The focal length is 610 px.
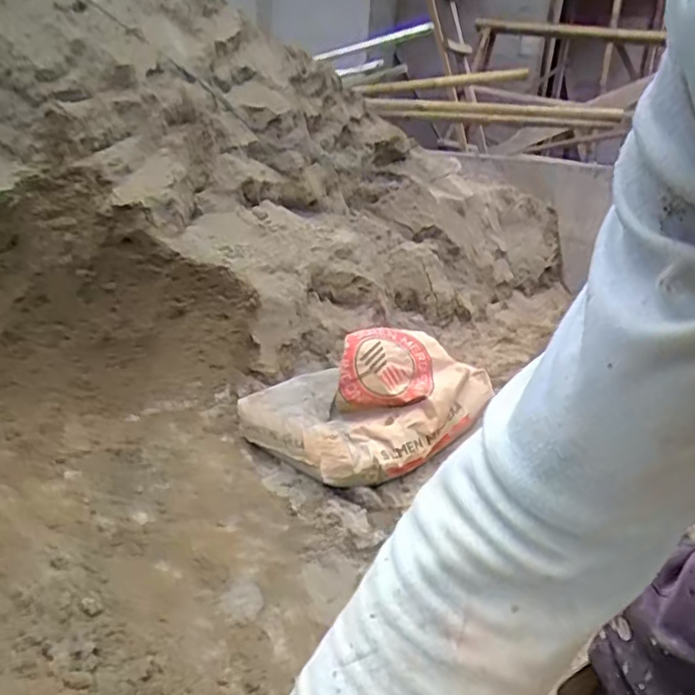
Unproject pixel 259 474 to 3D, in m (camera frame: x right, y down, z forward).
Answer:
(-0.190, 0.274, 1.323)

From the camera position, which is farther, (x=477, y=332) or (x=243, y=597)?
(x=477, y=332)

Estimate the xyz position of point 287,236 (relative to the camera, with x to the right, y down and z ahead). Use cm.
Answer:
(-17.4, -32.0, 176.1)

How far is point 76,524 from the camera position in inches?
44.43

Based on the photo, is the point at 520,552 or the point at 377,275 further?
the point at 377,275

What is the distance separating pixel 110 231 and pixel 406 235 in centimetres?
111.8

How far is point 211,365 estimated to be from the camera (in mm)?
1567

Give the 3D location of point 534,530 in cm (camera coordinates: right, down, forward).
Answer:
(7.4, 7.3, 24.2)

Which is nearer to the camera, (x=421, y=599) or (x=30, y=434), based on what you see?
(x=421, y=599)

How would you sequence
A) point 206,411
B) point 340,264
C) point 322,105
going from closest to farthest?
point 206,411 → point 340,264 → point 322,105

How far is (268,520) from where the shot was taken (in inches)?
47.15

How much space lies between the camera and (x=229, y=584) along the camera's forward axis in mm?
1049

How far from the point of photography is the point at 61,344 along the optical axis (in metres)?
1.485

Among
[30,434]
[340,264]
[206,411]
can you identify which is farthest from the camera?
[340,264]

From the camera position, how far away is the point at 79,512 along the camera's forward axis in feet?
3.810

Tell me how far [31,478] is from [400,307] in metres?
1.229

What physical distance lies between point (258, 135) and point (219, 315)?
61.5 cm

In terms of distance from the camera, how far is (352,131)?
2307 mm

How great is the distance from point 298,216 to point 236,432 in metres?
0.720

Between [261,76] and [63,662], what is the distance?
1.721 m

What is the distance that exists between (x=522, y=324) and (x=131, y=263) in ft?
5.002

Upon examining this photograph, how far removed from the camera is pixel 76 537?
1.092m

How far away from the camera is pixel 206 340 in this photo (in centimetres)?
158.3
